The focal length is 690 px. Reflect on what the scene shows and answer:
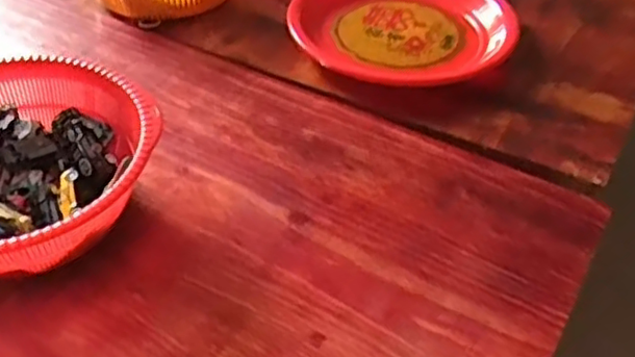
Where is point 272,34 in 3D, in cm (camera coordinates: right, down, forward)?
(-5.3, -16.7, 80.8)

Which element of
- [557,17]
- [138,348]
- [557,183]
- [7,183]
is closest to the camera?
[138,348]

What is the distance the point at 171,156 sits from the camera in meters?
0.659

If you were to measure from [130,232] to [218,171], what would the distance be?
0.107m

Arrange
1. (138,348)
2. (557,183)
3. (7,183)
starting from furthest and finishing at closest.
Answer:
(557,183)
(7,183)
(138,348)

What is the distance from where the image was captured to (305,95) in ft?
2.438

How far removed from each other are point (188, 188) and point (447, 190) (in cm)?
24.1

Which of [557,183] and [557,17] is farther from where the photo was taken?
[557,17]

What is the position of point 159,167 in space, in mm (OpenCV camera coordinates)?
(-150, -11, 645)

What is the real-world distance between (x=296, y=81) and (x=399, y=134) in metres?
0.139

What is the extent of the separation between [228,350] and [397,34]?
45.6 centimetres

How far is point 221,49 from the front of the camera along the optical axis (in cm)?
83.0

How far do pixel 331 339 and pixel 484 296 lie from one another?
0.134 meters

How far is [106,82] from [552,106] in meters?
0.446

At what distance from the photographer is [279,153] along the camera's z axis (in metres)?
0.671

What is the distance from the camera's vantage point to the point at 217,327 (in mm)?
522

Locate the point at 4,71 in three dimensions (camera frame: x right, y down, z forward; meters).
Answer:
(-0.281, -0.096, 0.606)

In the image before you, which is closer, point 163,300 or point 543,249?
point 163,300

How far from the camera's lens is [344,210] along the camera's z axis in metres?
0.619

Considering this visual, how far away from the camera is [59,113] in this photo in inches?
25.24

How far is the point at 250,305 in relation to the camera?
53.9 cm

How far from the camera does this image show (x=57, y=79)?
2.050 ft

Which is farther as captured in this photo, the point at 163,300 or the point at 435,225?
the point at 435,225
